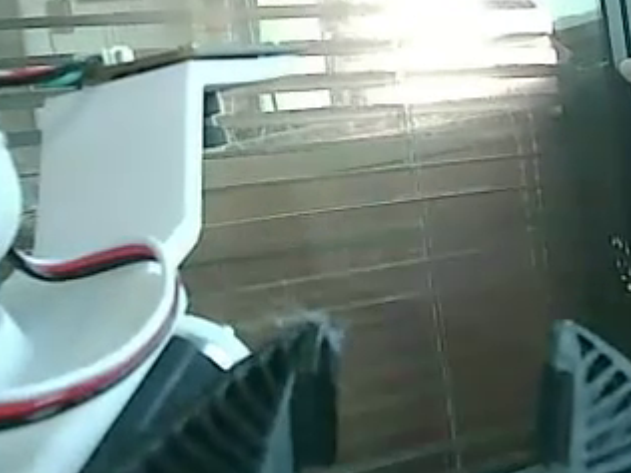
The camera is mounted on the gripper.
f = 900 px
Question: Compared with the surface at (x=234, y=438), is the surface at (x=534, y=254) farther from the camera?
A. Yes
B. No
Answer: A.

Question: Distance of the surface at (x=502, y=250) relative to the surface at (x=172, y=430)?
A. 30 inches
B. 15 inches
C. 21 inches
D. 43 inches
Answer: C.

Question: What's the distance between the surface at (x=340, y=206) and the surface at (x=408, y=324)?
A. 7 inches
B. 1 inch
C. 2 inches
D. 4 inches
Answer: D.

